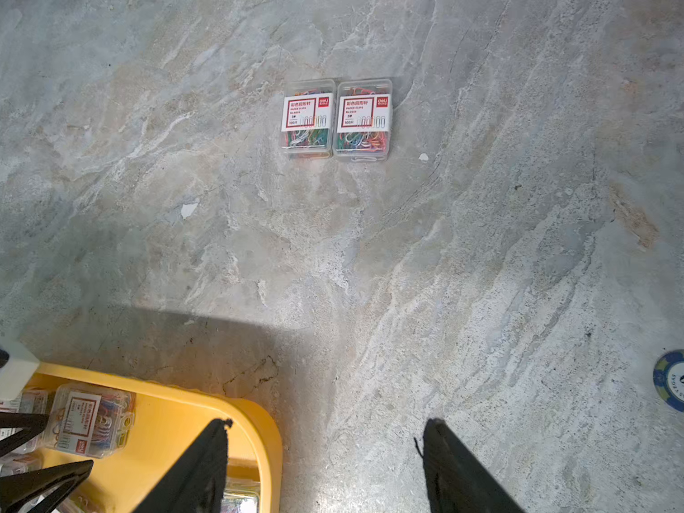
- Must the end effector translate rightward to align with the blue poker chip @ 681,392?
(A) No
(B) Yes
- (B) Yes
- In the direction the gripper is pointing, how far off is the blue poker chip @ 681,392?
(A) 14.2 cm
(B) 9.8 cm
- (B) 9.8 cm
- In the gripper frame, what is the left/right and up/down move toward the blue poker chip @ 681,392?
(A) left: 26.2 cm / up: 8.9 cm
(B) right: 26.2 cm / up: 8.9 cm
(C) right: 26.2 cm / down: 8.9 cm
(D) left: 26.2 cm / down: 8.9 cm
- (C) right: 26.2 cm / down: 8.9 cm
